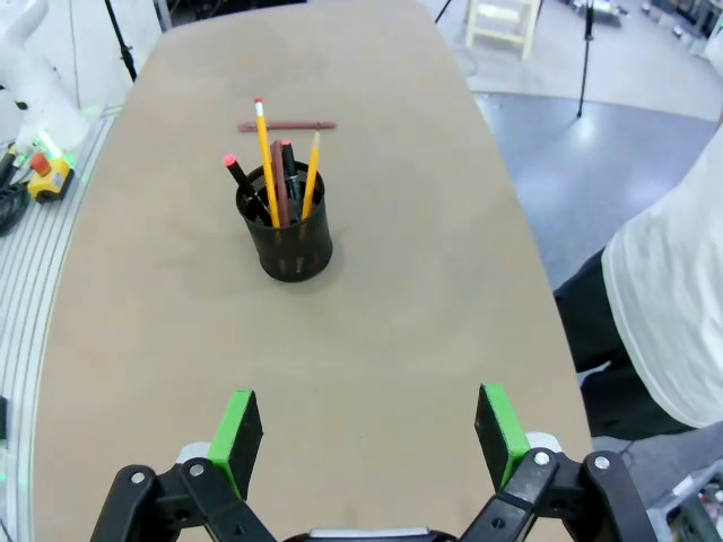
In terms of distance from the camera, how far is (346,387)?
377 mm

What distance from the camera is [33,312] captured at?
0.562 meters

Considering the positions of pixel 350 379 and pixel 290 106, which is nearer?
pixel 350 379

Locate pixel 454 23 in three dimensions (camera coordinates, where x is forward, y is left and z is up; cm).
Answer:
(249.6, -67.1, 185.6)

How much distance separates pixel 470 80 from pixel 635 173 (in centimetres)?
107.3

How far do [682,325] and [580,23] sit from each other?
3568 millimetres

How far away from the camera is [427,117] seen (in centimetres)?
56.1

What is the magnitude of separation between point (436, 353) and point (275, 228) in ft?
0.635

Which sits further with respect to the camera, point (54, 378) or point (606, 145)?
point (606, 145)

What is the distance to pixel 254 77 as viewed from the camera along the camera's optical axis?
0.623 meters

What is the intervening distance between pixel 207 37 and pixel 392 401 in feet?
2.598

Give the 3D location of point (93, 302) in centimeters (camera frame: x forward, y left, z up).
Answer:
(42.3, 32.4, -2.5)

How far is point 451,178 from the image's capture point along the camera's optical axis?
50.2cm

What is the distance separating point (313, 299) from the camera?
42.3cm

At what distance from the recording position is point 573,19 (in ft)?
8.930

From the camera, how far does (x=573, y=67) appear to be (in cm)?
227.6

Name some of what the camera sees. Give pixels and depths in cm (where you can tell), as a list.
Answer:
- thin reddish-brown pen (287, 125): 55.1 cm
- pink eraser (259, 101)

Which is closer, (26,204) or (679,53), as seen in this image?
(26,204)
